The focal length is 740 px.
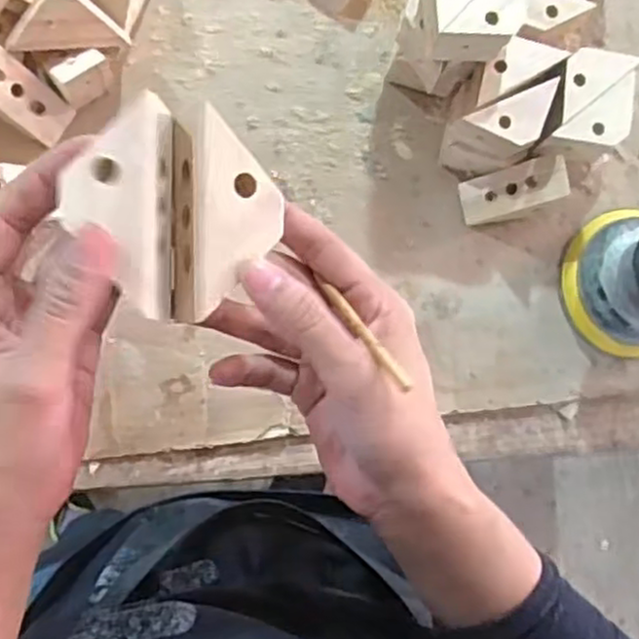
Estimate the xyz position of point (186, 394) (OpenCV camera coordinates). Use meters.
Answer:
(-0.100, 0.056, 0.550)

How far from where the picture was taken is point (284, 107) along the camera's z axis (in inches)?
23.48

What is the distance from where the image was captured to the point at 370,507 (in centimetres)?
31.7

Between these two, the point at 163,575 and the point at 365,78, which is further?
the point at 365,78

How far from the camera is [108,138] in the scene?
0.279 meters

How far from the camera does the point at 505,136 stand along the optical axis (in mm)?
534

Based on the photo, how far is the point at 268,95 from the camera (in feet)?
1.960

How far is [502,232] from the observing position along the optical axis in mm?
607

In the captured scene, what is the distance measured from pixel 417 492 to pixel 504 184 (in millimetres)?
347

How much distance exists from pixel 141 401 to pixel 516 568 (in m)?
0.320

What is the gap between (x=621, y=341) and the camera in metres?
0.581

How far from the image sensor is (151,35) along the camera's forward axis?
1.925 ft

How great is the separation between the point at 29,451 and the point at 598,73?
47.6 centimetres

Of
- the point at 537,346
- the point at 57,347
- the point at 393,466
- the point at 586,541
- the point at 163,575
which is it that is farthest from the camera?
the point at 586,541

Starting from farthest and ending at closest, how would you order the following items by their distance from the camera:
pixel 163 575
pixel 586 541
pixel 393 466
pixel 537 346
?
1. pixel 586 541
2. pixel 537 346
3. pixel 163 575
4. pixel 393 466

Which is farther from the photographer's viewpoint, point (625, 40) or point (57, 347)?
point (625, 40)

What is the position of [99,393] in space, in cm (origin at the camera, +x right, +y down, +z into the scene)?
(-16.7, 5.6, 55.7)

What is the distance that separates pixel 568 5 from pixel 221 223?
0.403 m

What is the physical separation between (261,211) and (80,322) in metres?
0.082

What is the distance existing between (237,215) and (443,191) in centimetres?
34.8

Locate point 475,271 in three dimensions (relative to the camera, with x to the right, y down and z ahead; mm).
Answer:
(126, -38, 598)

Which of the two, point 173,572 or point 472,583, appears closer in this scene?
point 472,583

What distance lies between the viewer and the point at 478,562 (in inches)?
12.31
